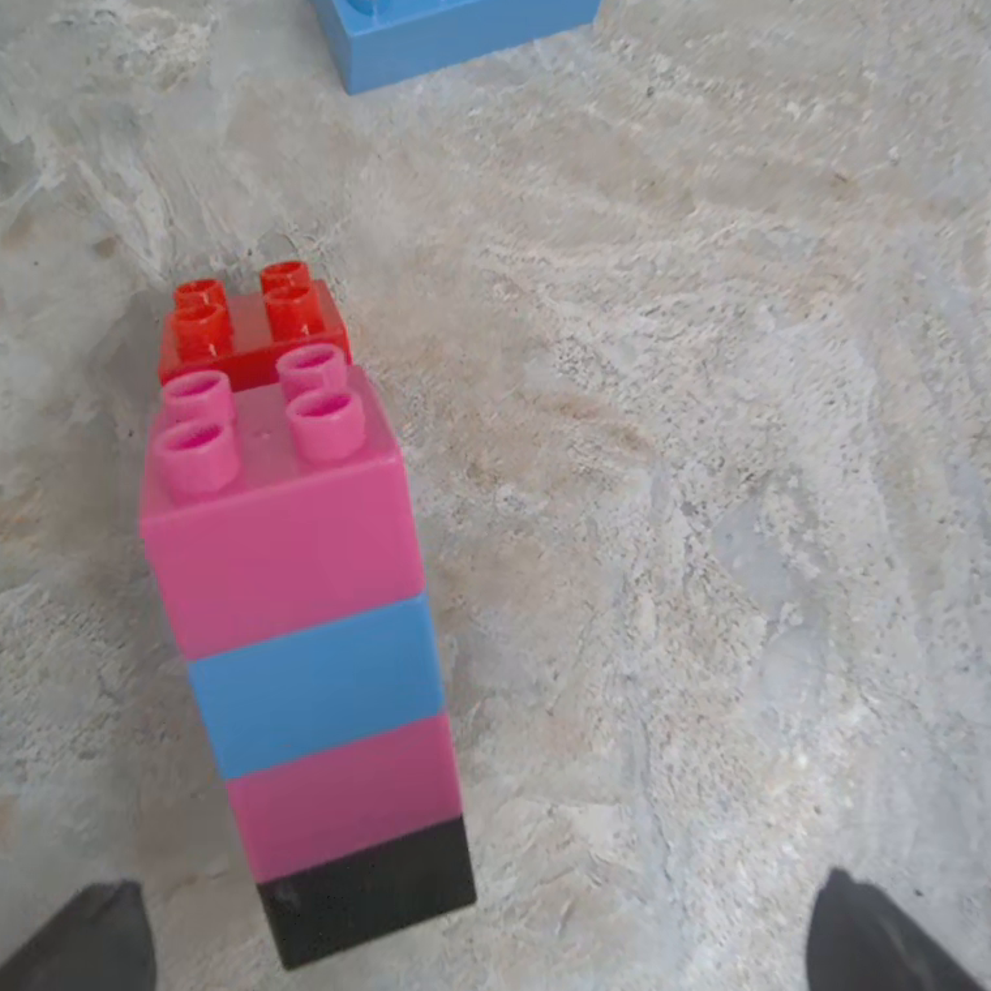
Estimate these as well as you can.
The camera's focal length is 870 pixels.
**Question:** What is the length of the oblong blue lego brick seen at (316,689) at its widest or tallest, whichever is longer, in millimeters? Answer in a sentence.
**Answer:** End to end, the oblong blue lego brick seen at (316,689) spans about 30 mm.

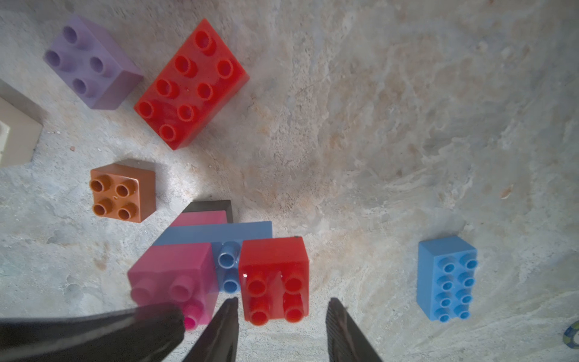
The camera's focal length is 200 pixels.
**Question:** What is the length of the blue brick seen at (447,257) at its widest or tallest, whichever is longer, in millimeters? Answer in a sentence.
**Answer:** End to end, the blue brick seen at (447,257) spans about 68 mm.

